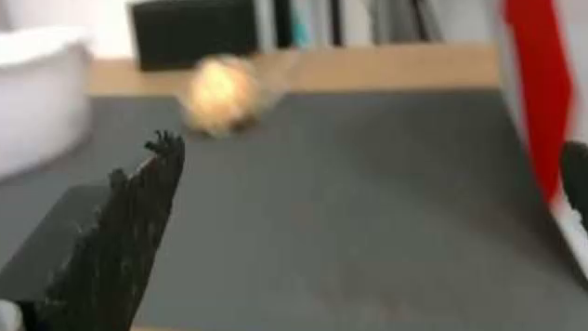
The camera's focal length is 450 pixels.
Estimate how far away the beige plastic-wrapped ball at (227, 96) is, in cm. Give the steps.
Actual size ≈ 8.4 cm
Edges: (187, 96), (261, 96)
Apparent size = 261 - 187 = 74 px
Depth = focal length · actual size / apparent size = 450 · 8.4 / 74 = 51.1 cm
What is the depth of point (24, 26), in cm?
102.6
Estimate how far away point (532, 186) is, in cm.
37.1
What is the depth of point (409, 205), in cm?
36.6
